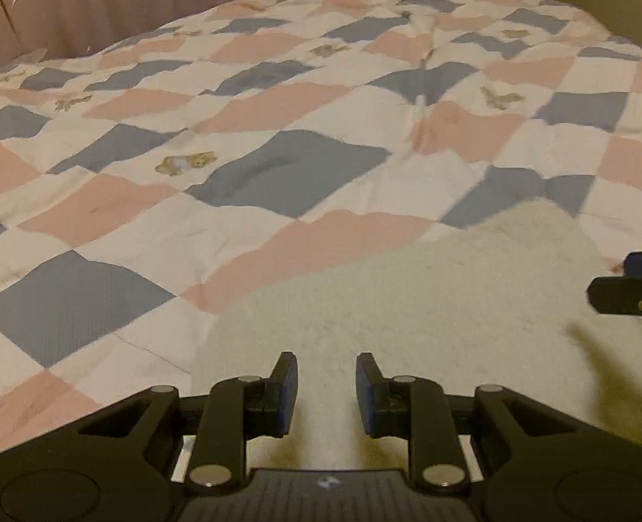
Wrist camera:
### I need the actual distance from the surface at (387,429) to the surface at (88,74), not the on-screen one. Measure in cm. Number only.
92.3

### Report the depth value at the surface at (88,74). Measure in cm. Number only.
70.2

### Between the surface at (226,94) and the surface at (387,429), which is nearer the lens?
surface at (387,429)

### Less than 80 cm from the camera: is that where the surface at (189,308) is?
yes

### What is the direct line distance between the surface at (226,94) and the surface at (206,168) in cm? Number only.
19.8

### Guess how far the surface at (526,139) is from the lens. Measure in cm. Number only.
44.2

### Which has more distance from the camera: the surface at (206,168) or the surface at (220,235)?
surface at (206,168)

